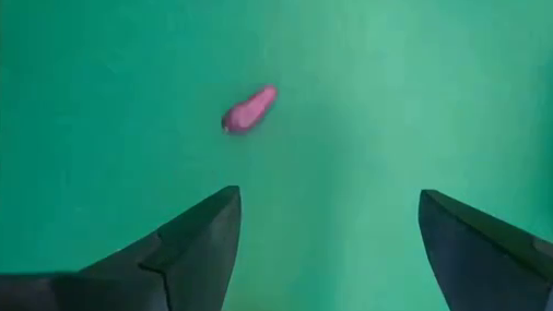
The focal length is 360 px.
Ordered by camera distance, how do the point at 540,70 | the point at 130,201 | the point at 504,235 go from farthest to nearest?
the point at 130,201
the point at 540,70
the point at 504,235

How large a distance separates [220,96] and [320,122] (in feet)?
0.312

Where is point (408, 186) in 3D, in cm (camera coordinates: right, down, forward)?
(11.9, 2.8, 31.4)

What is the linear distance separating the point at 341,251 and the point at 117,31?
292mm

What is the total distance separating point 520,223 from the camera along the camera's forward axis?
0.304 meters

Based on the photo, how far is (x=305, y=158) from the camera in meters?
0.324

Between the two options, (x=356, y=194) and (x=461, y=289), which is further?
(x=356, y=194)

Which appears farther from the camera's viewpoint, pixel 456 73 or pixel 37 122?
pixel 37 122

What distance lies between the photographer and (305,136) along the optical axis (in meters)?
0.321

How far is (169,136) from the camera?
0.338 meters

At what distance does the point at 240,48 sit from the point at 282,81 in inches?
1.89

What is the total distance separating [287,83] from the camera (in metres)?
0.318

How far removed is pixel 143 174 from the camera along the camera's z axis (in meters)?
0.346

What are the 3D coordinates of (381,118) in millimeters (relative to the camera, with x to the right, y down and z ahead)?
(95, -33, 310)

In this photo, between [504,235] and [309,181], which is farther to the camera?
[309,181]

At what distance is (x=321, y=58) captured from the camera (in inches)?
12.25

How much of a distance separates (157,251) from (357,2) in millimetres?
294

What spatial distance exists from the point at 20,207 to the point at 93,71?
15.6 centimetres

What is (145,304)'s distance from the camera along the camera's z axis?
5.5 centimetres

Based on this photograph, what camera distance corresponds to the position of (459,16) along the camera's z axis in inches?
11.46

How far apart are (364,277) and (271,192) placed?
117mm

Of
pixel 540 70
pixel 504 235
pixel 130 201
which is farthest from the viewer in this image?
pixel 130 201

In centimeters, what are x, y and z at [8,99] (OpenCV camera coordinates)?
(-25.8, -5.4, 35.5)
